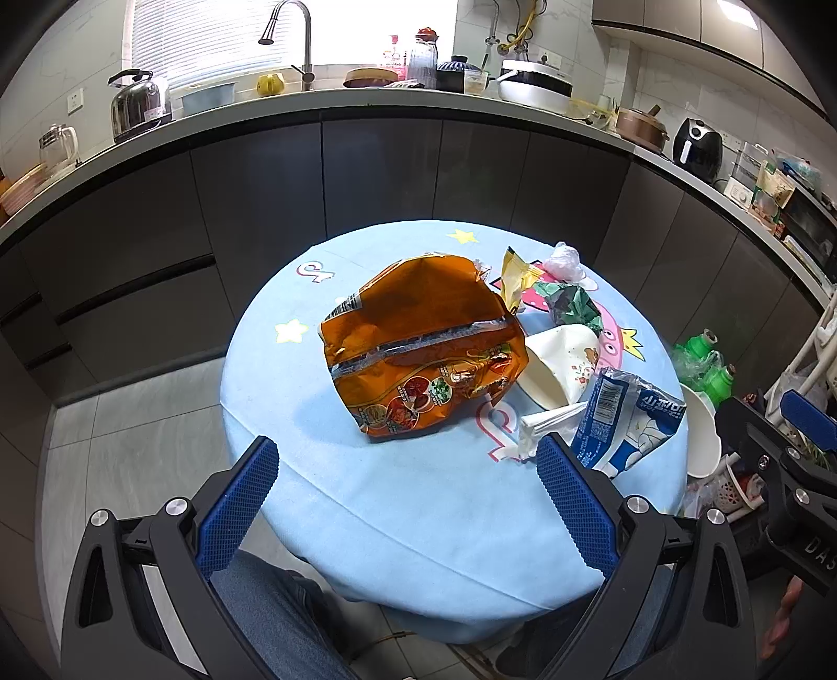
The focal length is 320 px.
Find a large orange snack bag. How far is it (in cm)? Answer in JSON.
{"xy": [418, 344], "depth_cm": 24.6}
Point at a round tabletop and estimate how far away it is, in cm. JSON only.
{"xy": [418, 523], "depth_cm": 20.6}
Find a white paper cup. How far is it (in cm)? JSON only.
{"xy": [562, 363], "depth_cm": 27.4}
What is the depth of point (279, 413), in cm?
26.0
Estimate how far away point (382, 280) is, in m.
0.22
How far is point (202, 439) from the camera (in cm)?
81.5
